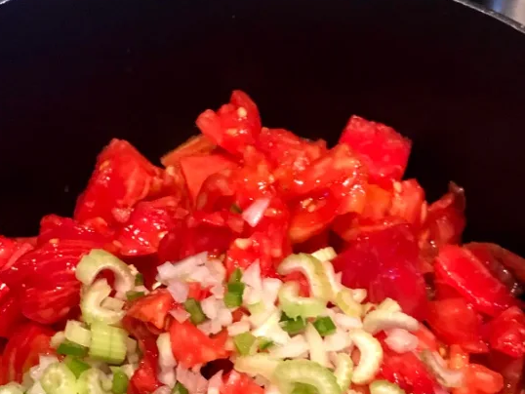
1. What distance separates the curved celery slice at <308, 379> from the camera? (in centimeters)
44.4
